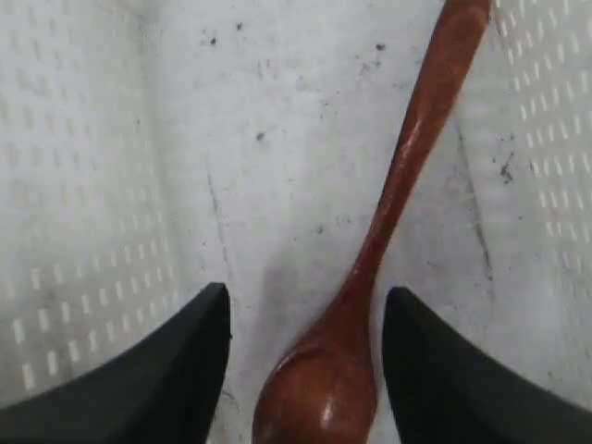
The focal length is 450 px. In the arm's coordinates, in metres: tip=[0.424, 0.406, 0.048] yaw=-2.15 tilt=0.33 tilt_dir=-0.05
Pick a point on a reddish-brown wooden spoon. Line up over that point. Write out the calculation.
Reddish-brown wooden spoon: at (354, 303)
Where the gripper would land: (317, 289)
Gap right in the picture ≈ 0.013 m
Gap up in the picture ≈ -0.002 m
Picture right, in the arm's axes = (cos(yaw), sin(yaw)) = (cos(-2.15), sin(-2.15)) = (-0.547, -0.837)
Picture up, in the arm's axes = (-sin(yaw), cos(yaw)) = (0.837, -0.547)
Move = gap right × picture right + gap up × picture up = 0.013 × (-0.547, -0.837) + (-0.002) × (0.837, -0.547) = (-0.009, -0.010) m
Goal = tip + move = (0.424, 0.406) + (-0.009, -0.010) = (0.415, 0.396) m
Length of the move = √((-0.009)² + (-0.010)²) = 0.013 m
Lined up before moving (within 0.02 m)? 0.013 < 0.02, so yes
